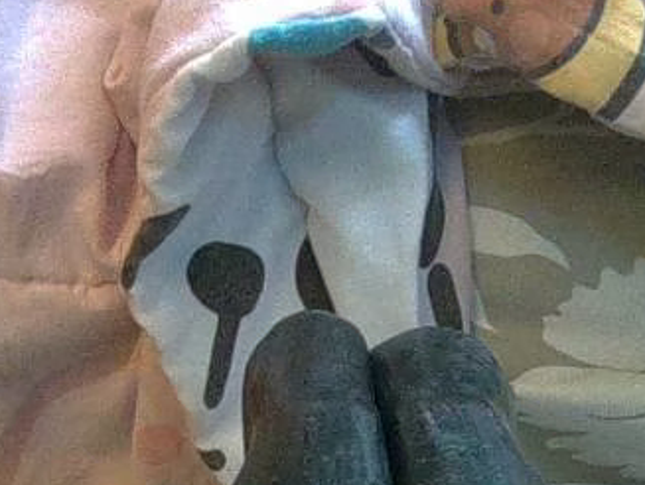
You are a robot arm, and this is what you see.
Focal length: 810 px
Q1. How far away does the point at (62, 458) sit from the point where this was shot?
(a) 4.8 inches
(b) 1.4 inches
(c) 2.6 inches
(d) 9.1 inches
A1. (d)

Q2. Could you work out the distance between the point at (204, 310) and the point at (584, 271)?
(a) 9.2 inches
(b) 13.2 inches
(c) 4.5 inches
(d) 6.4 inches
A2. (c)

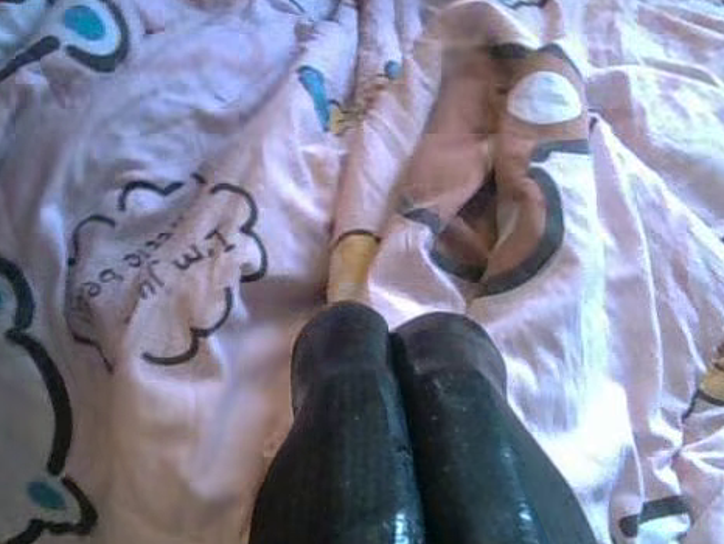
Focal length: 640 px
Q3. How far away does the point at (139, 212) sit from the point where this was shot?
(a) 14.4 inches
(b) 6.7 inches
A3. (a)

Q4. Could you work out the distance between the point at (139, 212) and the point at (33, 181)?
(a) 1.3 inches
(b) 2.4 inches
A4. (b)

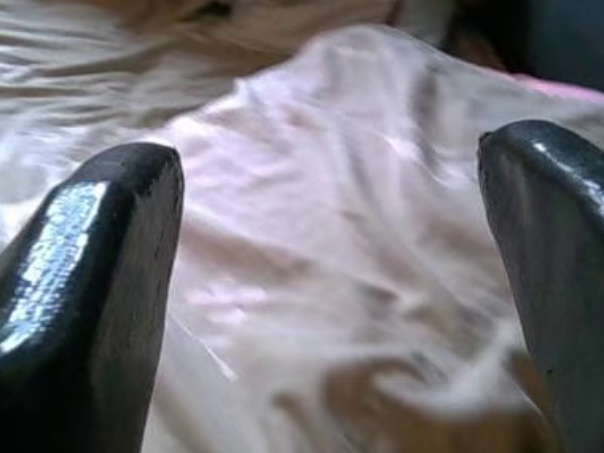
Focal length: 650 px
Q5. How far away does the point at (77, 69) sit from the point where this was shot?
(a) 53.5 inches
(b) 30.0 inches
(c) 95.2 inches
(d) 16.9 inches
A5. (b)

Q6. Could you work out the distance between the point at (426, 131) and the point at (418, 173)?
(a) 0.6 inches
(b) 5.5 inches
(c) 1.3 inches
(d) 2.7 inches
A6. (d)

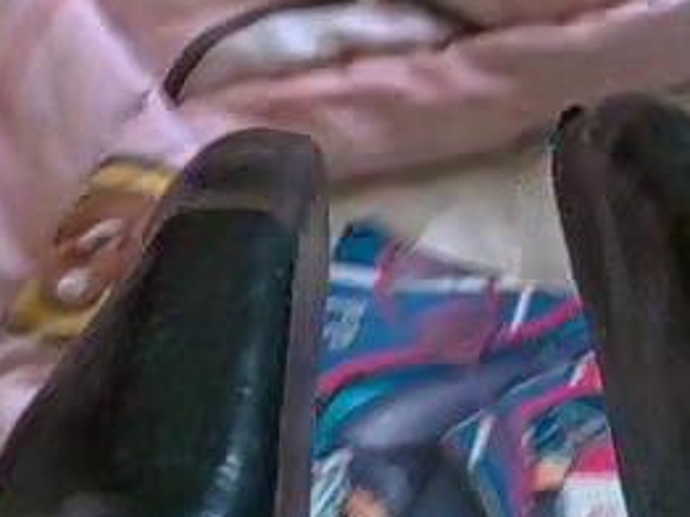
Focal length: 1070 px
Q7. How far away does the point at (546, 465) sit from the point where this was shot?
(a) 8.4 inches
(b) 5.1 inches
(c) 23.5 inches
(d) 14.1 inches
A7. (d)

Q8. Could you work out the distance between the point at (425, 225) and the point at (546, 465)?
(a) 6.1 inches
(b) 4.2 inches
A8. (b)

